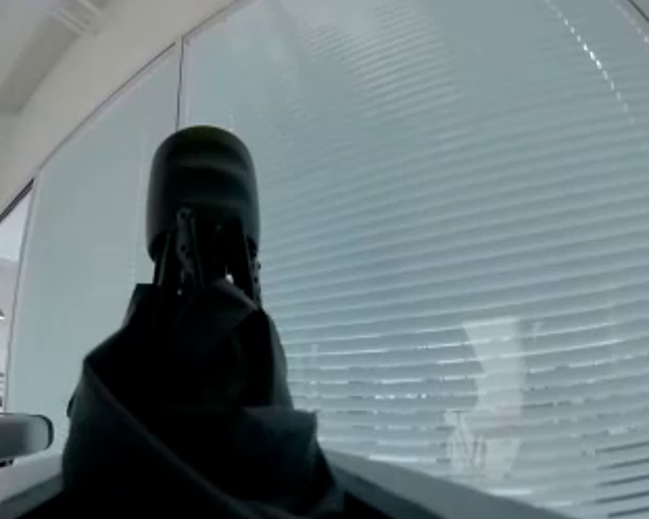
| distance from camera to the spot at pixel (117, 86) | 1.013 meters |
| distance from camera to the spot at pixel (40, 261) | 0.943 meters |
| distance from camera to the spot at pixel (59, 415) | 0.681 meters |
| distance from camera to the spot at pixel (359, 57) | 0.640 meters |
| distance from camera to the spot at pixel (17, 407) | 0.781 meters |
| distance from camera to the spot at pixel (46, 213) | 1.019 meters |
